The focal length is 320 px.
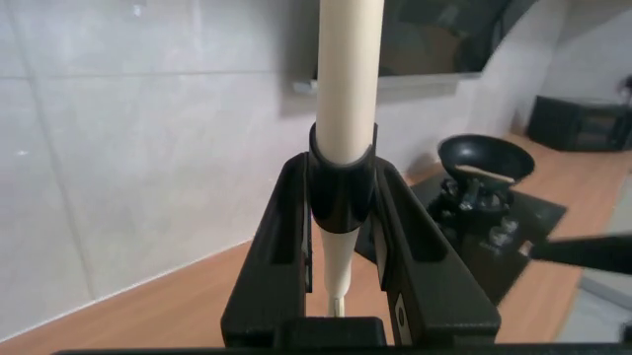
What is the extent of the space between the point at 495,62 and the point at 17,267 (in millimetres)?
1511

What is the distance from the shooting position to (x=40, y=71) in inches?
17.14

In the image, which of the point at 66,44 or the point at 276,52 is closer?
the point at 66,44

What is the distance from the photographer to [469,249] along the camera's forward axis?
71.5cm

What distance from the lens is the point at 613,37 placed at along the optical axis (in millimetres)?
1471

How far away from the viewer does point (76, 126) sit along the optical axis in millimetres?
486

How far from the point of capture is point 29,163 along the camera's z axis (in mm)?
462

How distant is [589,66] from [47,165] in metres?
2.11

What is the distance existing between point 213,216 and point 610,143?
1677 millimetres

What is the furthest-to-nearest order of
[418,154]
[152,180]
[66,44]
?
[418,154] > [152,180] > [66,44]

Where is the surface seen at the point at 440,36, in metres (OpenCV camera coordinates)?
(0.304, -0.347, 0.771)

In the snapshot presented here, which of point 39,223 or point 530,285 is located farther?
point 530,285

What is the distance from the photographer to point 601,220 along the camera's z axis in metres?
0.88

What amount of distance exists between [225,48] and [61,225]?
1.355 ft

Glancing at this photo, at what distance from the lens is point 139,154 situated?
0.57 meters

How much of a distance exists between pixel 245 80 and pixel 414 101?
0.57 metres

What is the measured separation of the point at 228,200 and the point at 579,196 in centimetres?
106.8

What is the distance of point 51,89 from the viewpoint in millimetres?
450

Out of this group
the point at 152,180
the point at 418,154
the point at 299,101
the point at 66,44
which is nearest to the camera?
the point at 66,44

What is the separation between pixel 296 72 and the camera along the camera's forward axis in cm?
72.9

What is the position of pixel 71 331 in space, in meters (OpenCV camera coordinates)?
(-0.394, 0.245, 0.519)

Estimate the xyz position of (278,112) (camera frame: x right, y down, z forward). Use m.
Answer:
(-0.082, -0.159, 0.751)

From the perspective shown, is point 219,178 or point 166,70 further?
point 219,178
